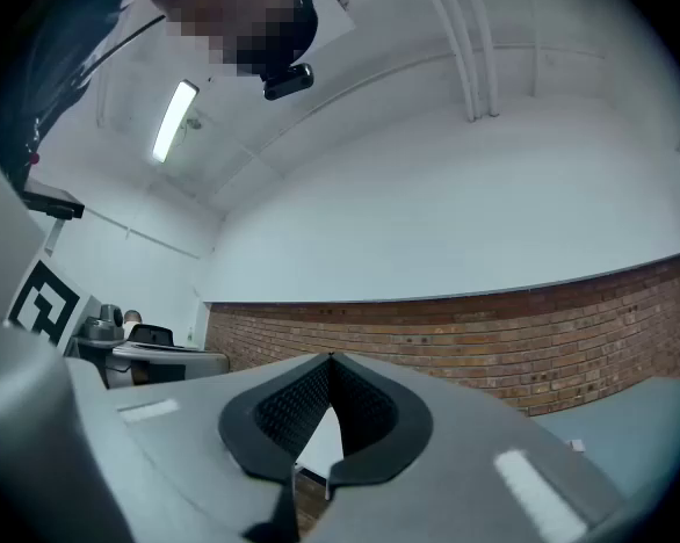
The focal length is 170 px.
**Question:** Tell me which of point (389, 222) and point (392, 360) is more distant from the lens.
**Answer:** point (389, 222)

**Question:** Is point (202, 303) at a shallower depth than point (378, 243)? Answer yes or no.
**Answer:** no

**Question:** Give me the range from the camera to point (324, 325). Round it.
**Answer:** 1.2 m

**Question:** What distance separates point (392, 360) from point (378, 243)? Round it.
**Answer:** 0.7 m

